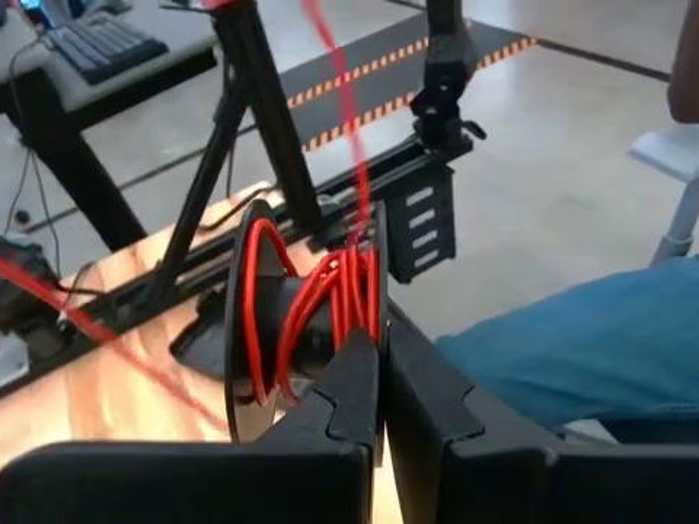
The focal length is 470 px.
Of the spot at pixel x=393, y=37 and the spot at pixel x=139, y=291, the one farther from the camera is the spot at pixel x=393, y=37.
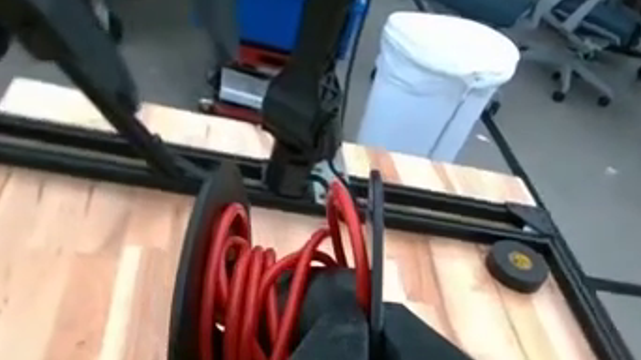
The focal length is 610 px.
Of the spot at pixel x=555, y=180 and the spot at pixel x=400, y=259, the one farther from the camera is the spot at pixel x=555, y=180.
